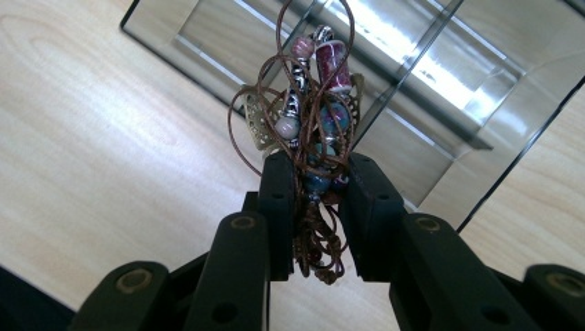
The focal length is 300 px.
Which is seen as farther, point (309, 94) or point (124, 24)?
point (124, 24)

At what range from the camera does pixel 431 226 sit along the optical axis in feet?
0.228

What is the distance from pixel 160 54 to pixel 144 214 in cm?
9.9

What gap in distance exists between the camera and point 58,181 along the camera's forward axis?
0.619 feet

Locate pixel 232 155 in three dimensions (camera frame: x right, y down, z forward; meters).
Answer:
(-0.037, -0.006, 0.185)

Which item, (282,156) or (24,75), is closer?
(282,156)

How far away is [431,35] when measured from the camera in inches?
6.78

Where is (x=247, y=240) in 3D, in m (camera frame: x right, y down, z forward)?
(-0.010, 0.016, 0.065)

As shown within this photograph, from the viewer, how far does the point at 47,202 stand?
0.190 m

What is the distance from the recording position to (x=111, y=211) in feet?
0.625

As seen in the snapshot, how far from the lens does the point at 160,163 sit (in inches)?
7.32

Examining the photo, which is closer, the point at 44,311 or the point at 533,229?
the point at 533,229

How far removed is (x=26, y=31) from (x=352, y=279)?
0.250 m

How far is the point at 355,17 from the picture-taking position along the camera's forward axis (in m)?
0.172

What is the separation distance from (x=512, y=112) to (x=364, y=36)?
0.327ft

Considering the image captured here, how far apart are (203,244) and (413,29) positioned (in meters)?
0.182

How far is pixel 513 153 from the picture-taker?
181 millimetres
